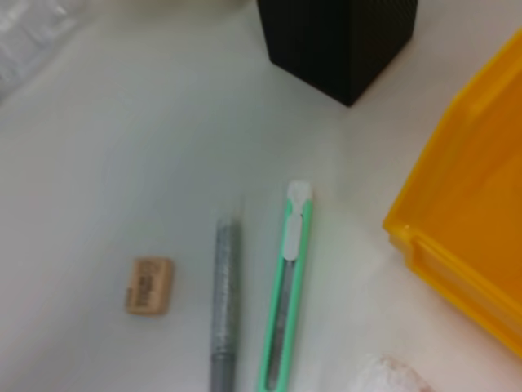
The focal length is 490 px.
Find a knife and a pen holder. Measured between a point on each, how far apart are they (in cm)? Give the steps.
Knife: at (287, 286), depth ~ 27.2 cm
Pen holder: at (338, 42), depth ~ 28.0 cm
Difference in the image plane ~ 14.0 cm
Depth difference = 28.0 - 27.2 = 0.8 cm
Straight-line distance = sqrt(difference in the image plane**2 + depth difference**2) = sqrt(14.0**2 + 0.8**2) = 14.0 cm
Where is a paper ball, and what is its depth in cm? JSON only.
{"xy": [383, 378], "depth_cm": 25.1}
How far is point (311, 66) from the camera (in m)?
0.316
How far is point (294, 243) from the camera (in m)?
0.278
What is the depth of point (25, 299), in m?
0.302
